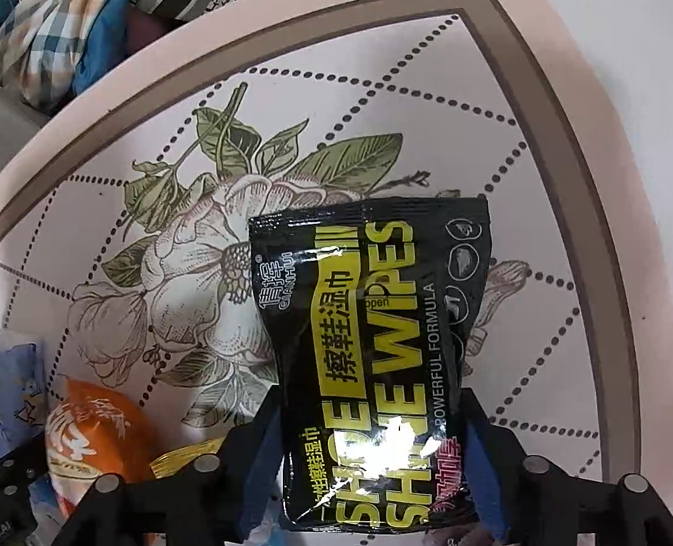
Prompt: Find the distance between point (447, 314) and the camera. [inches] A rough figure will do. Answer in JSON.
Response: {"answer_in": 4}

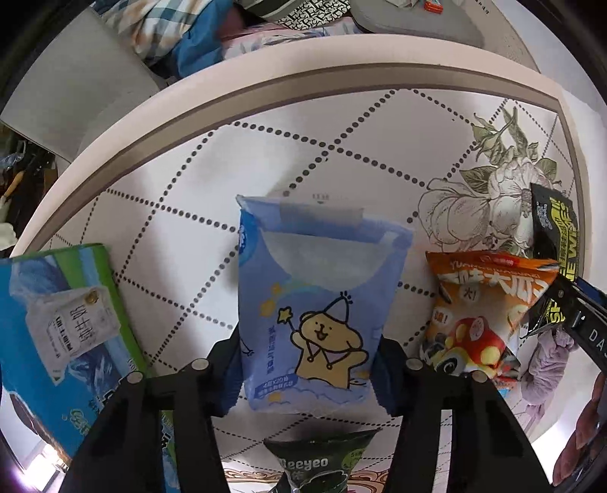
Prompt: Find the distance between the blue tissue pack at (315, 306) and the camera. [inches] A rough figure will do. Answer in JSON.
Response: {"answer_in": 3}

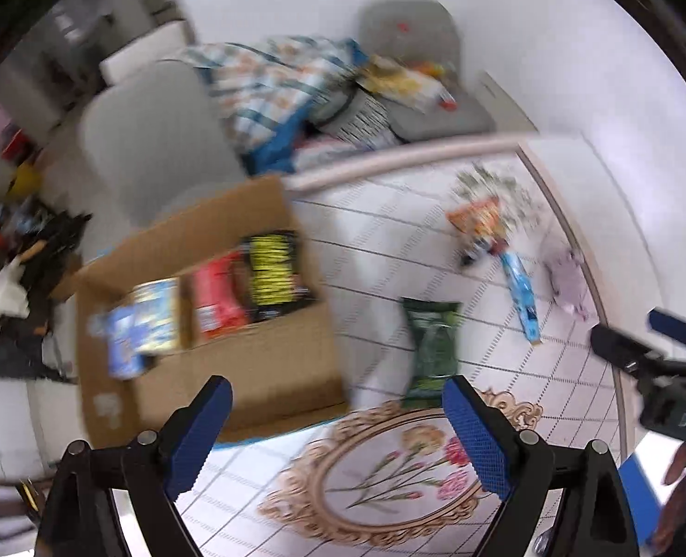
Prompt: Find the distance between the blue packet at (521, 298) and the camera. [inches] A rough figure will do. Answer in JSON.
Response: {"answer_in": 13}

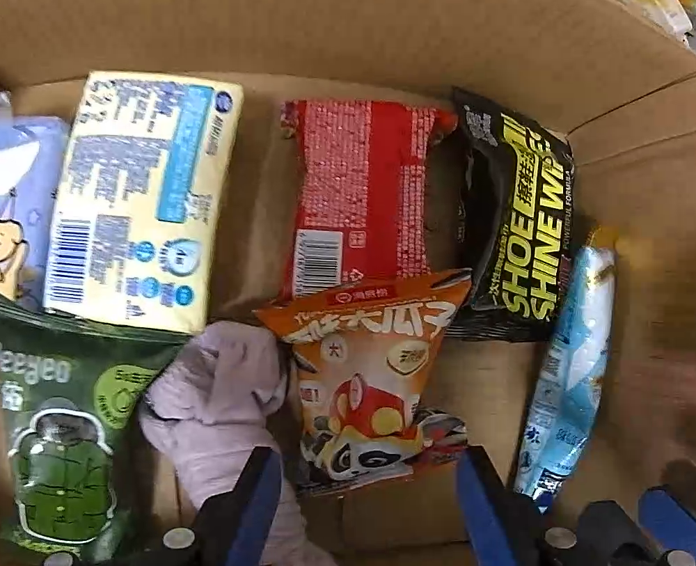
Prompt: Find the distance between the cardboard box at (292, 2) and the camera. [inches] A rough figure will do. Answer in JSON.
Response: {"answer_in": 5}

